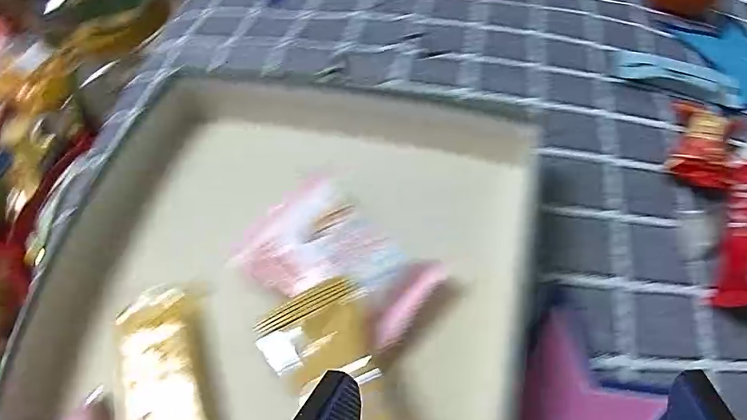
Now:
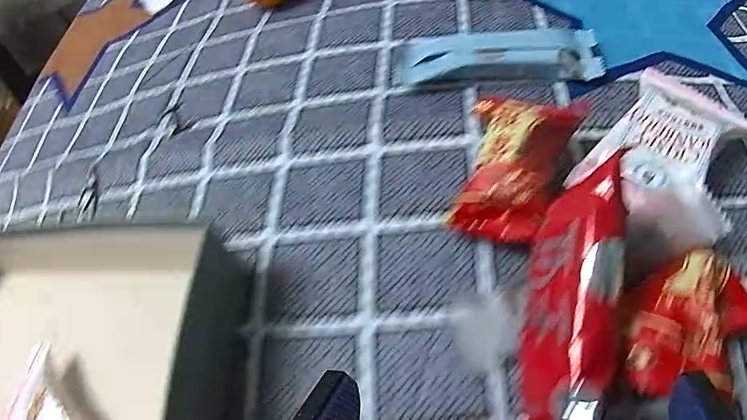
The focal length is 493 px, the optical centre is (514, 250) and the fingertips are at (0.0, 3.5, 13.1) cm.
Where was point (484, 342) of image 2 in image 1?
[691, 243]
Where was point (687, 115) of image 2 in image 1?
out of view
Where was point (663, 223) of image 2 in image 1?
out of view
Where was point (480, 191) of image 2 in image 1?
[695, 155]
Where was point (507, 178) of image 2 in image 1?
[713, 151]
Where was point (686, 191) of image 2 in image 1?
out of view
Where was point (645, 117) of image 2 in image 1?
out of view
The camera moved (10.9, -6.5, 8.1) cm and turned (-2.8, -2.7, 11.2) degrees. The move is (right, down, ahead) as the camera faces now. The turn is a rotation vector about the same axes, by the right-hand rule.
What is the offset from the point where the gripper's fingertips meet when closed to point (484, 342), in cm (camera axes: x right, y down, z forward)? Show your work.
Match in image 1: (691, 243)
Lens distortion: small
With the camera's turn undone = (691, 243) rotated by (2.8, 2.7, -11.2) degrees = (711, 181)
Disparity in x = 711 - 484 = 227 px
Pixels from centre = 711 - 514 = 197 px
Depth = (focal length * move right - pixels from centre * move ahead) / disparity = (493 * 10.9 - 197 * 8.1) / 227 = (5373.7 - 1595.7) / 227 = 3778 / 227 = 16.6 cm
Right of the camera = (x - centre x) * depth / focal length = (484 - 514) * 16.6 / 493 = -1.0 cm
Down from the camera = (y - centre y) * depth / focal length = (342 - 250) * 16.6 / 493 = 3.1 cm
From the fingertips = (right, down, depth) - fingertips = (-1.0, 3.1, 16.6) - (0.0, 3.5, 13.1) = (-1.0, -0.4, 3.5) cm
If I closed now, would that point be between the fingertips? no
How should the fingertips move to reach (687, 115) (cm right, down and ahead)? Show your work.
Match in image 1: out of view, so can't triangulate
Depth by eye ≈ 18.6 cm
Right of the camera ≈ 7.0 cm
Down from the camera ≈ -5.5 cm
From the fingertips = (right, down, depth) - fingertips = (7.0, -5.5, 18.6) - (0.0, 3.5, 13.1) = (7.0, -9.0, 5.5) cm
If I closed now, would that point be between the fingertips? no
